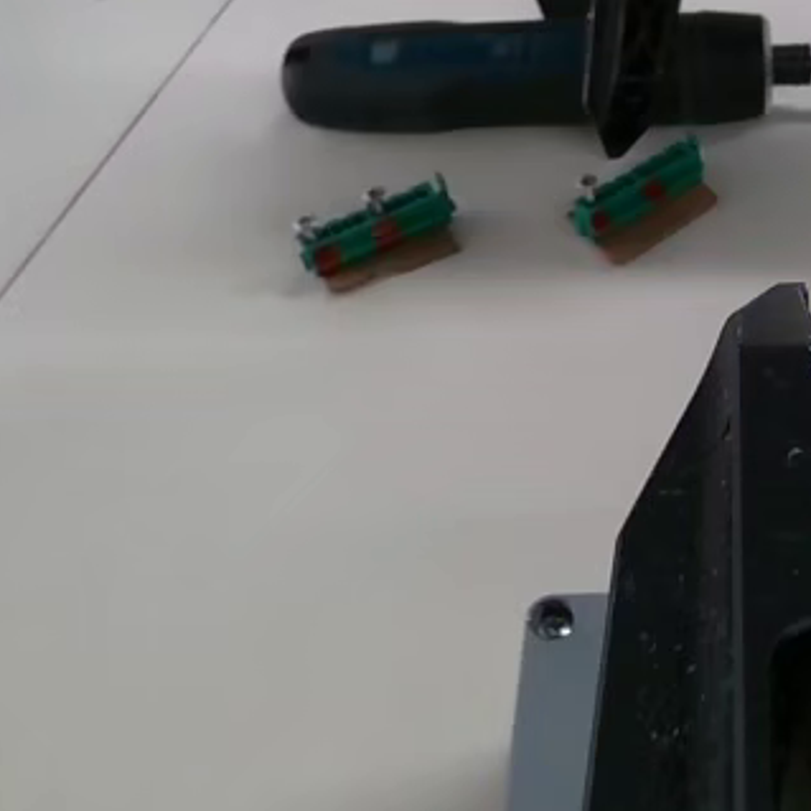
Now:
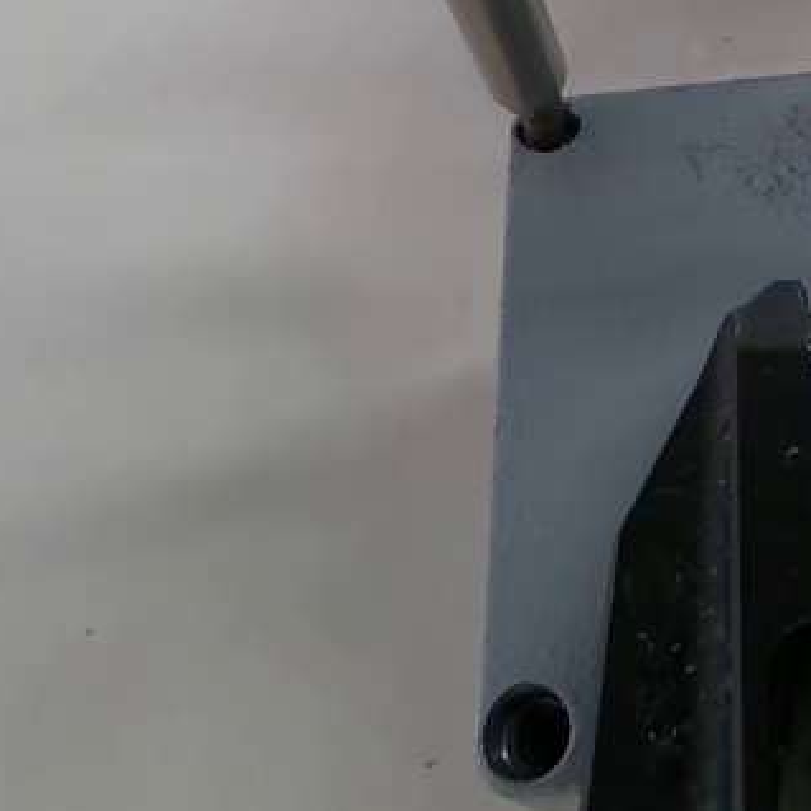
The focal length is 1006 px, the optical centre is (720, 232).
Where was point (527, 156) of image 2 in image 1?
[537, 652]
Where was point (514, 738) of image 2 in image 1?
out of view
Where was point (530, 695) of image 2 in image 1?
out of view
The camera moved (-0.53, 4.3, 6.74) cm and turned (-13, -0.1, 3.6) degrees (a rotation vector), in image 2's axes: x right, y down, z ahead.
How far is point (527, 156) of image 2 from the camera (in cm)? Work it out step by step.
In image 1: (537, 652)
Lens distortion: small
Without the rotation = (537, 652) rotated by (13, 0.1, -3.6) degrees = (569, 413)
Disparity in y = 413 − 156 = 257 px
Pixels from centre = 413 − 232 = 181 px
Depth = (focal length × move down − pixels from centre × move ahead) / disparity = (1006 × 4.3 − 181 × 6.74) / 257 = (4325.8 − 1219.94) / 257 = 3105.86 / 257 = 12.1 cm
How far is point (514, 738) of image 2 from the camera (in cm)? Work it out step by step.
In image 1: out of view, so can't triangulate
Depth ≈ 8.3 cm
